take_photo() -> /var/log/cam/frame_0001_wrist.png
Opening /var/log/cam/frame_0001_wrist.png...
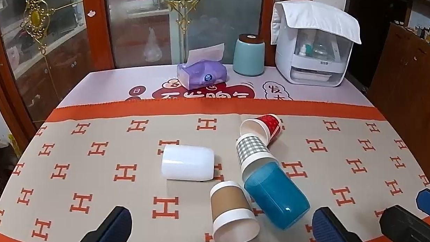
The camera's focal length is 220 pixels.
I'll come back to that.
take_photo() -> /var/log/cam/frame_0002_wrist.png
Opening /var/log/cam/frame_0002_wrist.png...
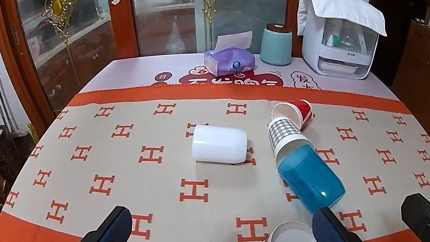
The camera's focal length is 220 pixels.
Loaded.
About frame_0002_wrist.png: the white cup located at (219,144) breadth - 63 mm
